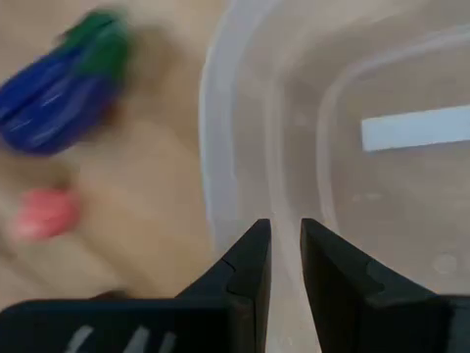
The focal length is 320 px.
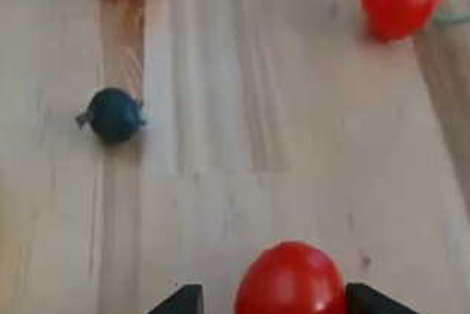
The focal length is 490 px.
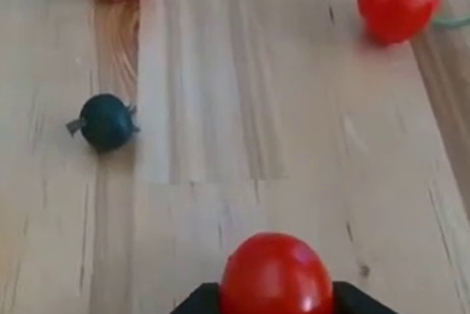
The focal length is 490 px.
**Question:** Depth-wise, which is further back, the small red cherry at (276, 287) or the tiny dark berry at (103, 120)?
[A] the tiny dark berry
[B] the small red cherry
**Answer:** [A]

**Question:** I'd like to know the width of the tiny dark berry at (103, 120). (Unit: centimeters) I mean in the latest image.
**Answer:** 1.5 centimetres.

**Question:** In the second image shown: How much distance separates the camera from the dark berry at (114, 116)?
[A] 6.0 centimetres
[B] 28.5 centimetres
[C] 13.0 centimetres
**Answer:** [C]

